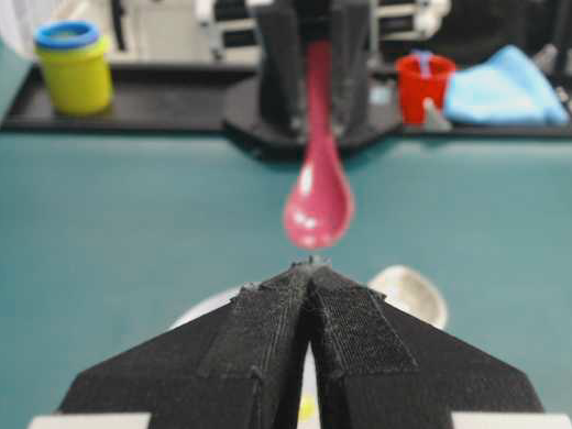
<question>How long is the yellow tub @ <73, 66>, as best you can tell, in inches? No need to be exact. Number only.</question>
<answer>4</answer>
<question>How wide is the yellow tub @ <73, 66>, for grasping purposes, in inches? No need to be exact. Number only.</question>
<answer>3</answer>
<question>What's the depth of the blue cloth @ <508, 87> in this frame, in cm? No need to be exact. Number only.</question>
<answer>85</answer>
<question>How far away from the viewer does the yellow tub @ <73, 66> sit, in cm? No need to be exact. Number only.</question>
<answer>77</answer>
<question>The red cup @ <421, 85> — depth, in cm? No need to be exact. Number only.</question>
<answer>80</answer>
